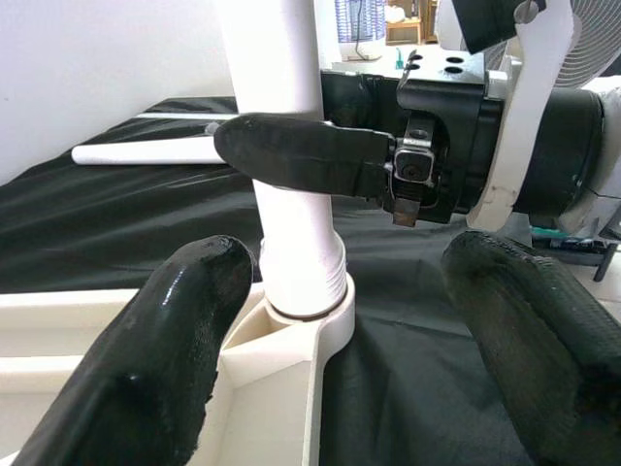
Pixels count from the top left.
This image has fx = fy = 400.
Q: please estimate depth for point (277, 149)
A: Around 13.4 centimeters.
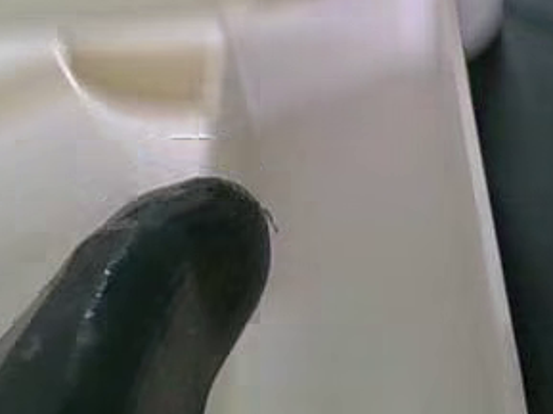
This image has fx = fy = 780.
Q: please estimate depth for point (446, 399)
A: Around 18.5 centimeters.
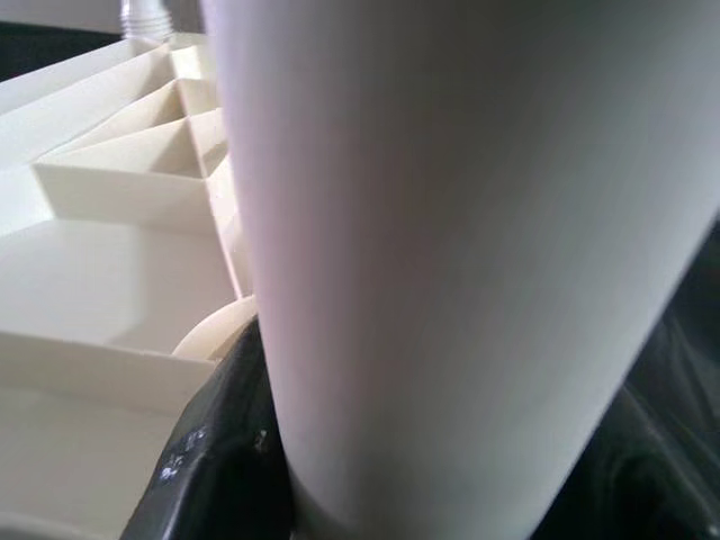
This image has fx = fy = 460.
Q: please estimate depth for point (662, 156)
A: Around 4.6 centimeters.
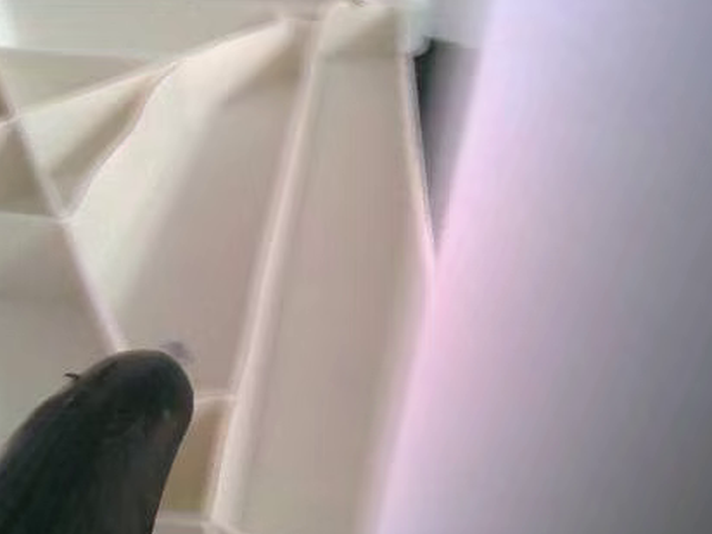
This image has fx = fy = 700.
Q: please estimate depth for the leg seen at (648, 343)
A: Around 6.8 centimeters.
